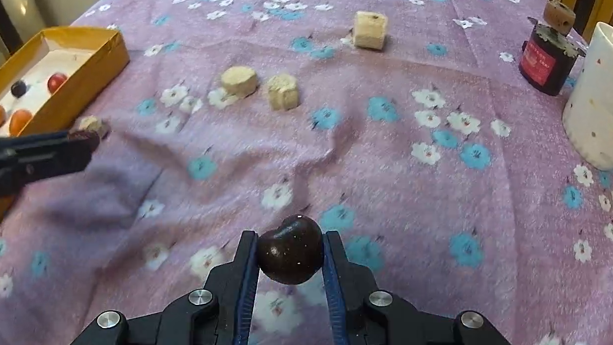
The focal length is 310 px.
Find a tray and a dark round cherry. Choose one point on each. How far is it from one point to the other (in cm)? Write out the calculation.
Tray: pixel (111, 55), depth ≈ 27.7 cm
Dark round cherry: pixel (290, 249), depth ≈ 11.0 cm
Offset in the image plane ≈ 24.0 cm
Depth offset = 27.7 - 11.0 = 16.7 cm
Total distance = sqrt(offset in the image plane^2 + depth offset^2) = sqrt(24.0^2 + 16.7^2) = 29.2 cm
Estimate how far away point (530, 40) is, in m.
0.217
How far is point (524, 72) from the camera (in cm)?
23.4
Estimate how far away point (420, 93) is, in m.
0.229
